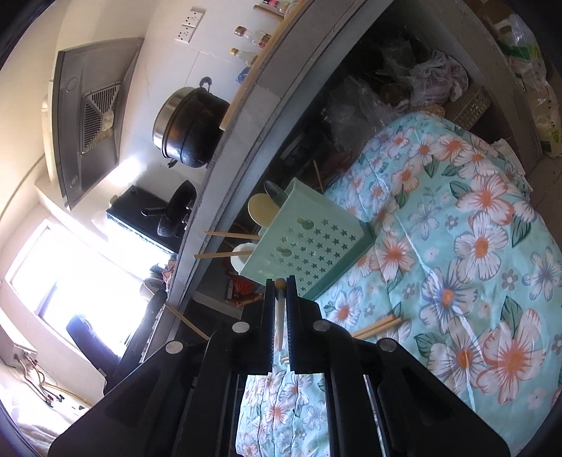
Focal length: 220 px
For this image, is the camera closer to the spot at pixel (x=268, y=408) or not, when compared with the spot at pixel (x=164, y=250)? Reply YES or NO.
YES
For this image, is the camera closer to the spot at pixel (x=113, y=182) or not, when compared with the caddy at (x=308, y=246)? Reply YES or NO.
NO
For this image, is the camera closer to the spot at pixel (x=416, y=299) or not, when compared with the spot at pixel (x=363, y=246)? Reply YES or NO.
YES
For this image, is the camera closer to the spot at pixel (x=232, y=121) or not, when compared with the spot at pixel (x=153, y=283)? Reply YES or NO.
YES
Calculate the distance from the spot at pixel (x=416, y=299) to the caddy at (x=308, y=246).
approx. 6.5 in
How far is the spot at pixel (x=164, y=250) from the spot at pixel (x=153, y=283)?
approx. 17.2 in
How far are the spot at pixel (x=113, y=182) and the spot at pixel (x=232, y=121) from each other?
approx. 56.4 in
